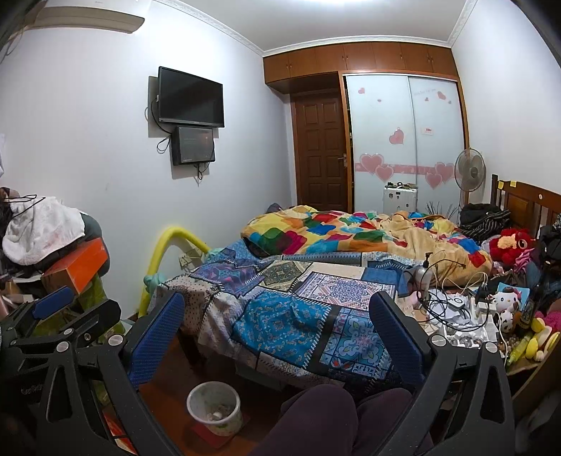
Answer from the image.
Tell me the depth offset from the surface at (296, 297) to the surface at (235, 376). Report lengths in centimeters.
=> 14.5 centimeters
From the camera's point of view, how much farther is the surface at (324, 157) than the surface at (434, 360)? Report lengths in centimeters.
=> 296.7 centimeters
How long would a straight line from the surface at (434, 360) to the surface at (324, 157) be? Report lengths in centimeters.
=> 320.3 centimeters
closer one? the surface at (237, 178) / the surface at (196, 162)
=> The surface at (196, 162)
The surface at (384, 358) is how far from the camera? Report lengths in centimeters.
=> 44.9 centimeters
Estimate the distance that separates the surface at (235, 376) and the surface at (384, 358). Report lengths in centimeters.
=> 67.9 centimeters
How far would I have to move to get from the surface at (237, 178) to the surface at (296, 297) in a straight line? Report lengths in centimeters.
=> 166.3 centimeters
